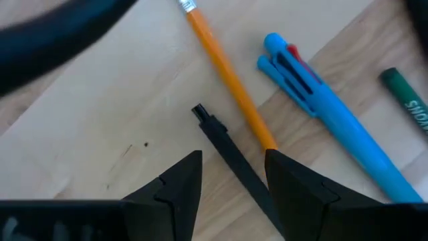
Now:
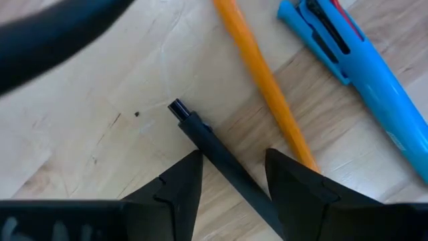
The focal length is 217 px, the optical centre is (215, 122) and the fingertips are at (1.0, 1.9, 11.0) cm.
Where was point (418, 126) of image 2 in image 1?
[371, 146]
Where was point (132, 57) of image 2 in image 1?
[143, 102]
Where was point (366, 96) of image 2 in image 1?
[330, 125]
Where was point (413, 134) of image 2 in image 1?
[368, 154]
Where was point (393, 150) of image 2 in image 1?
[358, 169]
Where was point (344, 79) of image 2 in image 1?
[311, 113]
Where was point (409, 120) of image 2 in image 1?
[363, 144]
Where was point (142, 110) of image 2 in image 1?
[151, 141]
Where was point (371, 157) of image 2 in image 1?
[342, 175]
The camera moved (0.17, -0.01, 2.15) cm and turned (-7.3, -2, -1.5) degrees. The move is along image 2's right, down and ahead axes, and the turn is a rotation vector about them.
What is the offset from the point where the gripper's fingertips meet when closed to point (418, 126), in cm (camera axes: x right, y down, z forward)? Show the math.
In image 1: (371, 146)
Lens distortion: small
Corrected for the turn = (371, 146) rotated by (7.3, 2, 1.5) degrees = (381, 123)
Disparity in x = 381 - 418 = -37 px
Pixels from centre = 381 - 215 = 166 px
Depth = (focal length * move right - pixels from centre * move ahead) / disparity = (217 * 0.17 - 166 * 2.15) / (-37) = (36.89 - 356.9) / (-37) = -320.01 / (-37) = 8.6 cm
Right of the camera = (x - centre x) * depth / focal length = (418 - 215) * 8.6 / 217 = 8.0 cm
Down from the camera = (y - centre y) * depth / focal length = (126 - 122) * 8.6 / 217 = 0.2 cm
From the fingertips = (right, down, depth) - fingertips = (8.0, 0.2, 8.6) - (1.0, 1.9, 11.0) = (7.0, -1.7, -2.4) cm
Would the fingertips close on that exact spot? no
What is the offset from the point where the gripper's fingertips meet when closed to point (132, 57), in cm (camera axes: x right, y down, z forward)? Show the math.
In image 1: (143, 102)
Lens distortion: small
Corrected for the turn = (143, 102) rotated by (7.3, 2, 1.5) degrees = (151, 72)
Disparity in x = 151 - 132 = 19 px
Pixels from centre = 151 - 215 = -64 px
Depth = (focal length * move right - pixels from centre * move ahead) / disparity = (217 * 0.17 - (-64) * 2.15) / 19 = (36.89 - (-137.6)) / 19 = 174.49 / 19 = 9.2 cm
Right of the camera = (x - centre x) * depth / focal length = (132 - 215) * 9.2 / 217 = -3.5 cm
Down from the camera = (y - centre y) * depth / focal length = (57 - 122) * 9.2 / 217 = -2.8 cm
From the fingertips = (right, down, depth) - fingertips = (-3.5, -2.8, 9.2) - (1.0, 1.9, 11.0) = (-4.5, -4.7, -1.8) cm
Would the fingertips close on that exact spot? no
